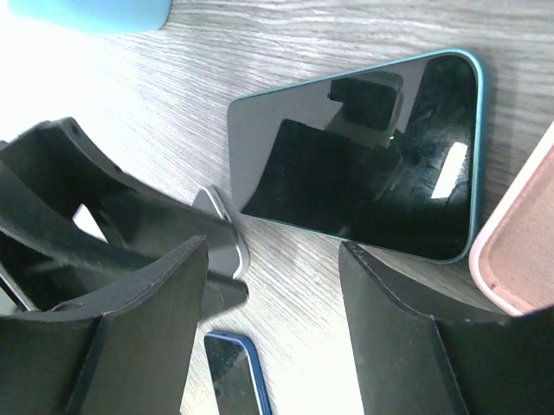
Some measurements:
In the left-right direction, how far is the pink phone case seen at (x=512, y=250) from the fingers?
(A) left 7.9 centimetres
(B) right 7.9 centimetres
B

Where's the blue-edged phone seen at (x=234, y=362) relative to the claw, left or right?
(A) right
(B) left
B

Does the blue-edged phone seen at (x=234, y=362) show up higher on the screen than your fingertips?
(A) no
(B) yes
A

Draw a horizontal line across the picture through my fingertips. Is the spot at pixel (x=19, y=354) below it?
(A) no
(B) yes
B

